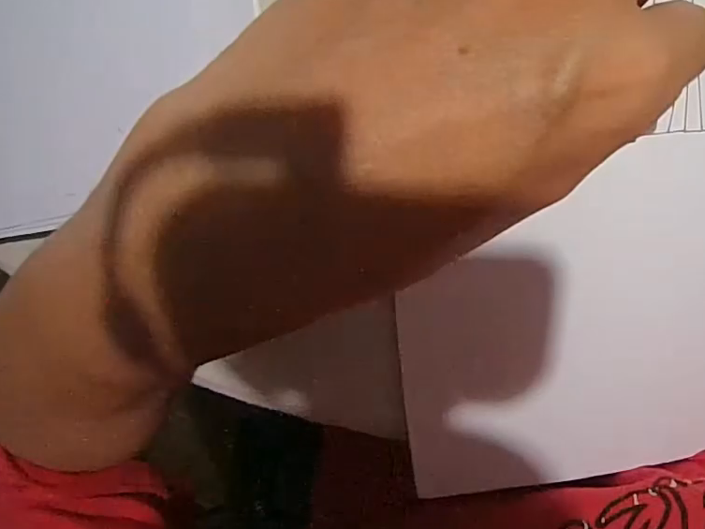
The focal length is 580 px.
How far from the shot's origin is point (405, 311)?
0.210 metres

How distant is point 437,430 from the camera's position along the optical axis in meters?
0.230

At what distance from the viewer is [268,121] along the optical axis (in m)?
0.101

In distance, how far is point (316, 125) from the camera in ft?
0.328

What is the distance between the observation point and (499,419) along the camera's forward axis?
0.227 metres

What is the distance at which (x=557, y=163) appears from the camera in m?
0.102

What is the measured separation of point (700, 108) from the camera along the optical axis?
16.8cm

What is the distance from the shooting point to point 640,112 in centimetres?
9.8

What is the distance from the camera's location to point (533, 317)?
20.7 cm
